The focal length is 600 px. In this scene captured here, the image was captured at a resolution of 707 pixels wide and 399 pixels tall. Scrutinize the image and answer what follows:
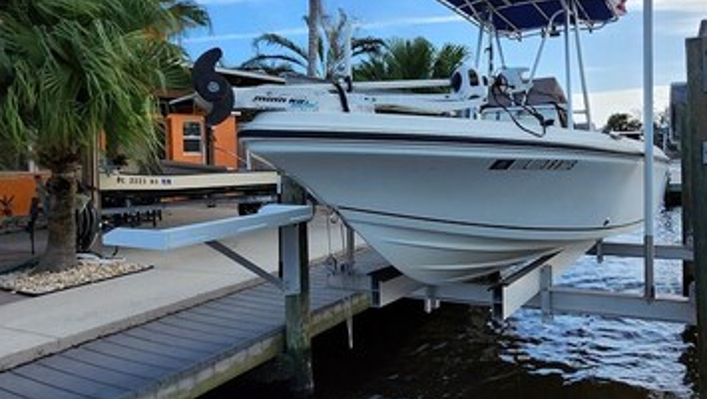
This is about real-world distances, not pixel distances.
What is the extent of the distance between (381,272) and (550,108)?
7.22 ft

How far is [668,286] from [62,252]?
28.9 ft

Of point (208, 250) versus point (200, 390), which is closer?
point (200, 390)

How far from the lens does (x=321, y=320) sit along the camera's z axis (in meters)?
5.70

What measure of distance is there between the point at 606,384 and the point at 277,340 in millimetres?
3194

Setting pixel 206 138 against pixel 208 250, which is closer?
pixel 208 250

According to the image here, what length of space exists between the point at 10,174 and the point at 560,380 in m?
10.5

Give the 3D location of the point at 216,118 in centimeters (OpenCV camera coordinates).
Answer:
(-82, -50, 385)

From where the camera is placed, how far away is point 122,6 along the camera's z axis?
6722 mm

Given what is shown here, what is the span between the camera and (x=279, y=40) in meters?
24.2

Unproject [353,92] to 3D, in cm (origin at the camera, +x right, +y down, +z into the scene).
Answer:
(2, -83, 465)

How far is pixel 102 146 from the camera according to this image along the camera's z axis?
7752 mm

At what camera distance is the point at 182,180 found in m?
9.53

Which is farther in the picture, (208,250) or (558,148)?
(208,250)

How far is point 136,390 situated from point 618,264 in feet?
31.7

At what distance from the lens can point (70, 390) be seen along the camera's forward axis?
4.09m

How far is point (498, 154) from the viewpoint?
3972 mm

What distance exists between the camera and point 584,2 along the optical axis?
594 centimetres

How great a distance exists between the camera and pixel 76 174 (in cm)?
711

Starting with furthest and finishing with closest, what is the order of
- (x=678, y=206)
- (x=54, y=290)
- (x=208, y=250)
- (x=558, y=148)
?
1. (x=678, y=206)
2. (x=208, y=250)
3. (x=54, y=290)
4. (x=558, y=148)

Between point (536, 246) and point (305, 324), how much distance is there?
6.68 ft

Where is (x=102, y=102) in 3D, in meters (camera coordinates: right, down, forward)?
(-2.34, -0.94, 6.13)

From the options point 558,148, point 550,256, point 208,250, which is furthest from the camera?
point 208,250
